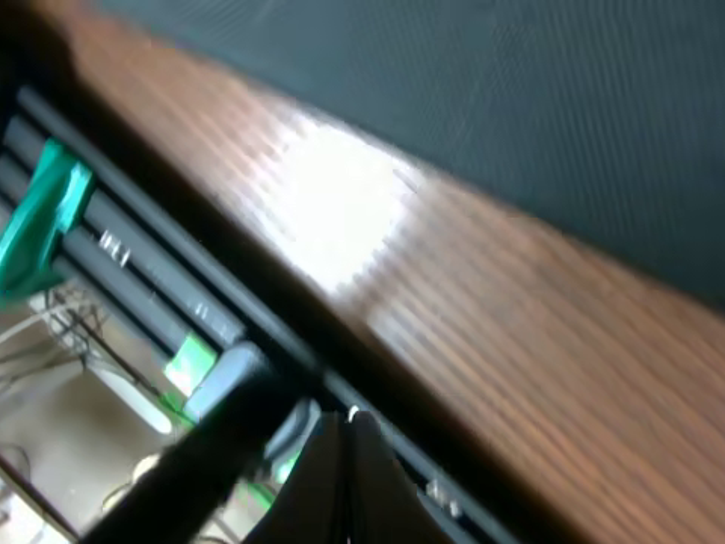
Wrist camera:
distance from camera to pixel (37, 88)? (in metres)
0.175 metres

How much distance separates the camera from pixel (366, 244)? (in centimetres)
17.3 centimetres

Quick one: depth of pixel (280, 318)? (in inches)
6.8 inches

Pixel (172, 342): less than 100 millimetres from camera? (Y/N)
N

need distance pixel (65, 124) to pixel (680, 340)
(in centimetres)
21.9 centimetres

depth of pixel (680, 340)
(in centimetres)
15.2 centimetres

